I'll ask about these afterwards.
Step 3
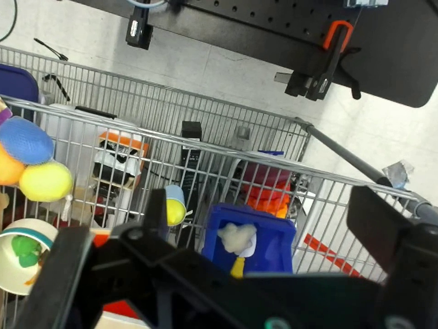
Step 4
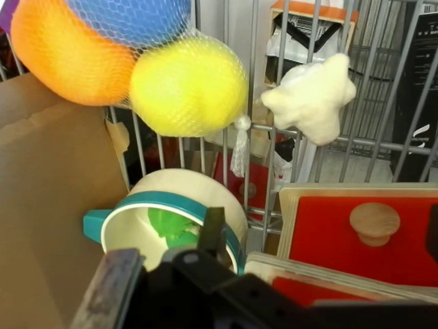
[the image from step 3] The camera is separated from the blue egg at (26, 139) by 500 mm.
